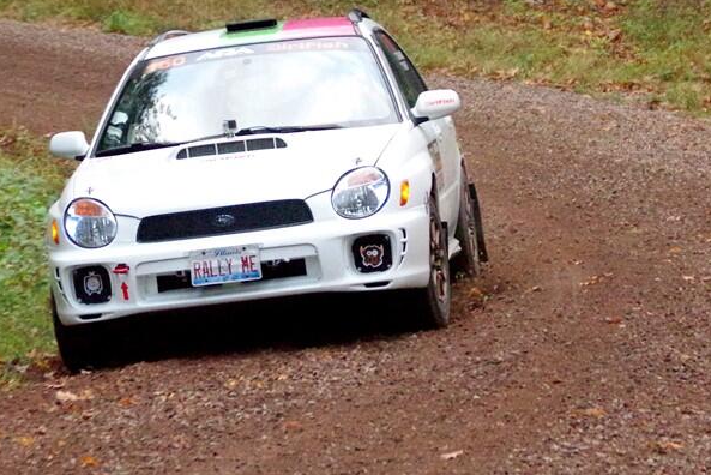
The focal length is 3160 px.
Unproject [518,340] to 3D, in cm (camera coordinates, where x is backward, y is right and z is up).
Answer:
(-1532, 79, -50)

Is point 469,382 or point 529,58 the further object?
point 529,58

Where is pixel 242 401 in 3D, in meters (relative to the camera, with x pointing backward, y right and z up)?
(-13.74, -0.49, -0.71)

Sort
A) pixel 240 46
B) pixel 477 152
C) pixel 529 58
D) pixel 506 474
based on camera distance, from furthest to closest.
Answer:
pixel 529 58, pixel 477 152, pixel 240 46, pixel 506 474

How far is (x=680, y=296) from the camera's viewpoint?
17.2 metres

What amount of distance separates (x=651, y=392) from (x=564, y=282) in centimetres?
576

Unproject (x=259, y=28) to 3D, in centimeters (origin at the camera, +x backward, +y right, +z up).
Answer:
(-1922, -58, 127)

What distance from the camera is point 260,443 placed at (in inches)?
487

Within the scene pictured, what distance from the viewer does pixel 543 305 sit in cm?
1725

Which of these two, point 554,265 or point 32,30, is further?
point 32,30

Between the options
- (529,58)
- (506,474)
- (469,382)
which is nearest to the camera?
(506,474)

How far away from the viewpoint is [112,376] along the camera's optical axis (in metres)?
15.4

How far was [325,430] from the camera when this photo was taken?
12556 mm

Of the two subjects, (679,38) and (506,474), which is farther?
(679,38)

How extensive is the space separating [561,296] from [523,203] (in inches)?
304

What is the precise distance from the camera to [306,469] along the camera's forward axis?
1152 centimetres

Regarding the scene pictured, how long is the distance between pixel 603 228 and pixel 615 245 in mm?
1473

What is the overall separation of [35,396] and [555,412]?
3288mm

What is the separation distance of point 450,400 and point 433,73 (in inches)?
1028

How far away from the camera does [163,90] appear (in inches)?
707

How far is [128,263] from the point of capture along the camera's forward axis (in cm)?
1544

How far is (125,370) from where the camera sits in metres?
15.5

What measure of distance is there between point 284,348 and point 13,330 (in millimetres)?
3433
